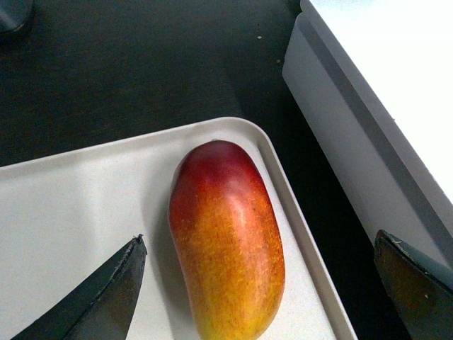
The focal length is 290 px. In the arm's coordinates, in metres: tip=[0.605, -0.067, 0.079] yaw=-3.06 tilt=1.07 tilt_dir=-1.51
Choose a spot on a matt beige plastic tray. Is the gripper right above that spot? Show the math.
Matt beige plastic tray: at (64, 212)
Where the gripper would land: (250, 266)
Error right in the image ≈ -0.125 m
Error up in the image ≈ 0.050 m
Image right, in the arm's axes = (cos(yaw), sin(yaw)) = (cos(-3.06), sin(-3.06)) = (-0.997, -0.082)
Image up, in the arm's axes = (-sin(yaw), cos(yaw)) = (0.082, -0.997)
Move = error right × image right + error up × image up = -0.125 × (-0.997, -0.082) + 0.050 × (0.082, -0.997) = (0.129, -0.040) m
Goal = tip + move = (0.605, -0.067) + (0.129, -0.040) = (0.734, -0.107) m
Length of the move = √(0.129² + (-0.040)²) = 0.135 m
Lined up (within 0.02 m)? 0.135 ≥ 0.02, so no
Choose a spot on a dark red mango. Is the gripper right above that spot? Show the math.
Dark red mango: at (226, 241)
Where the gripper would land: (250, 266)
Error right in the image ≈ -0.011 m
Error up in the image ≈ 0.012 m
Image right, in the arm's axes = (cos(yaw), sin(yaw)) = (cos(-3.06), sin(-3.06)) = (-0.997, -0.082)
Image up, in the arm's axes = (-sin(yaw), cos(yaw)) = (0.082, -0.997)
Move = error right × image right + error up × image up = -0.011 × (-0.997, -0.082) + 0.012 × (0.082, -0.997) = (0.012, -0.011) m
Goal = tip + move = (0.605, -0.067) + (0.012, -0.011) = (0.617, -0.078) m
Length of the move = √(0.012² + (-0.011)²) = 0.016 m
Lined up (within 0.02 m)? 0.016 < 0.02, so yes
